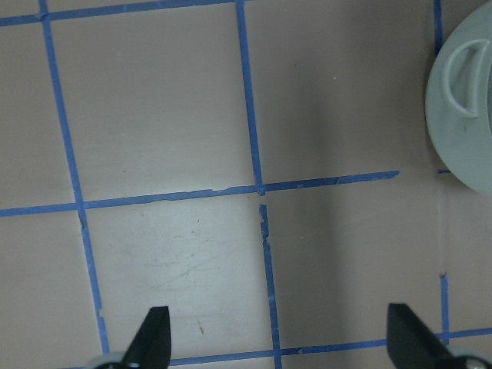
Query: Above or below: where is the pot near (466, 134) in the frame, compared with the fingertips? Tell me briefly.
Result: The pot near (466, 134) appears above the fingertips in the frame.
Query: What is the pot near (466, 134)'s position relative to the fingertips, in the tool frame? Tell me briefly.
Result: You'd move 236 millimeters to the right, 89 millimeters up and 254 millimeters forward.
